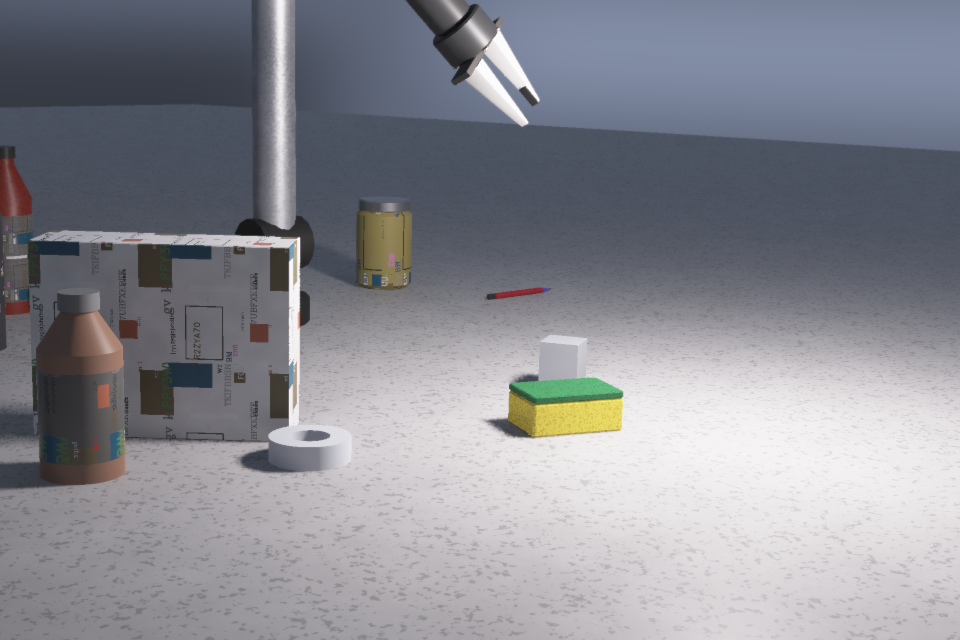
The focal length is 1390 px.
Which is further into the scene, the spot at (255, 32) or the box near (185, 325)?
the spot at (255, 32)
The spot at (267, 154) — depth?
1.56 m
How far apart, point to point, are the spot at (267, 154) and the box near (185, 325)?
0.49 m
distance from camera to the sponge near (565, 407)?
1.17 m
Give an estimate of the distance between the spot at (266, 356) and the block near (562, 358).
0.32 m
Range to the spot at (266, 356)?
1.12 m
